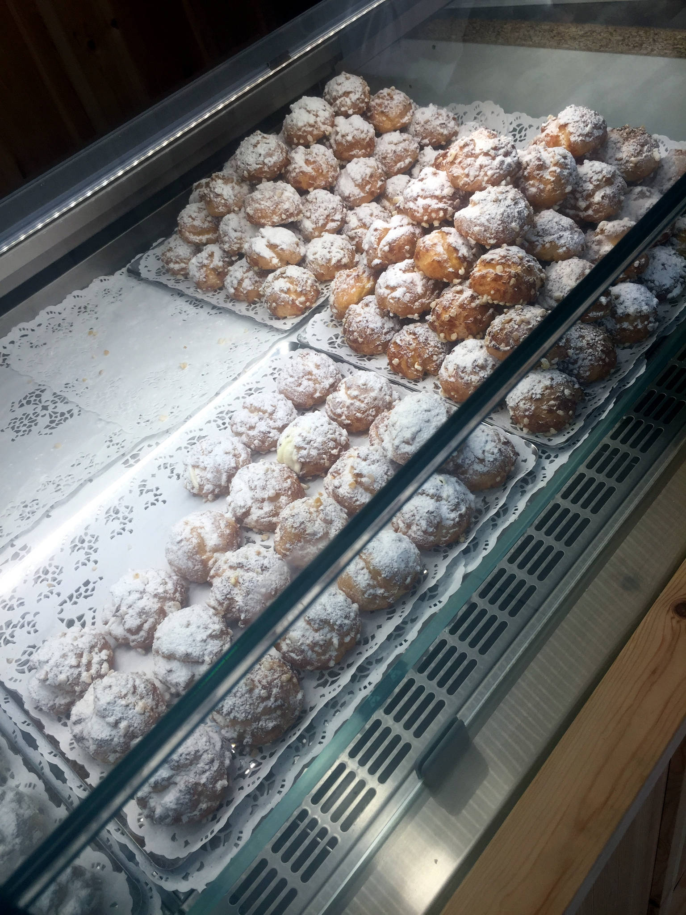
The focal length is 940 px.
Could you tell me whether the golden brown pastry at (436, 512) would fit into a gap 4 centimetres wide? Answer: no
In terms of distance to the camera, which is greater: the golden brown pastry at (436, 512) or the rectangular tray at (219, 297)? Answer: the rectangular tray
